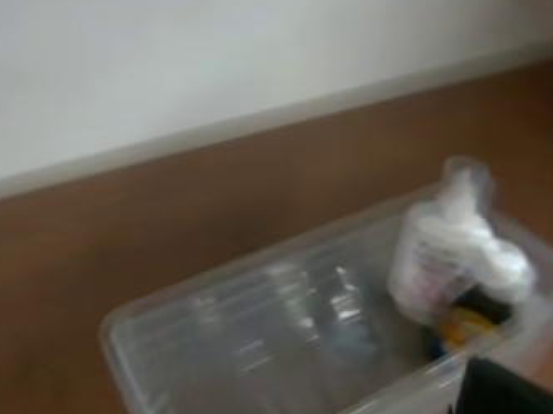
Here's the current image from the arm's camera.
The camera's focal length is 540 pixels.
> In the direction the gripper is pointing, how far off is the container at (287, 391) (cm)?
roughly 24.1 centimetres
> does the gripper need to shift left to line up with the container at (287, 391)
Return a boolean.
false
> vertical offset, wrist-cam image, gripper line to the container at (287, 391)
Use cm.
24.8 centimetres down
